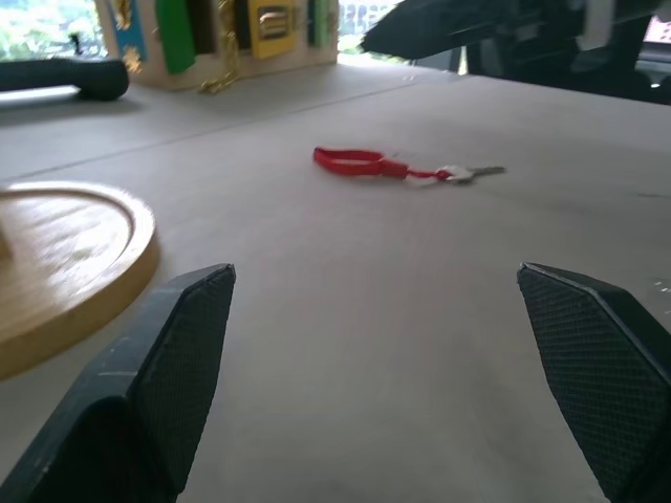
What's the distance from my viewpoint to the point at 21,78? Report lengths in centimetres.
About 35.6 cm.
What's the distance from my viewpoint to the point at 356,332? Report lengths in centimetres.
About 13.9 cm.
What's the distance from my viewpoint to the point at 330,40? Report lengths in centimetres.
About 59.4 cm.
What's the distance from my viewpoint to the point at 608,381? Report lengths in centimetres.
About 6.8 cm.
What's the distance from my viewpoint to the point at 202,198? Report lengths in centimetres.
About 22.0 cm.
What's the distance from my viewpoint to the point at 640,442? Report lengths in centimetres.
About 6.2 cm.
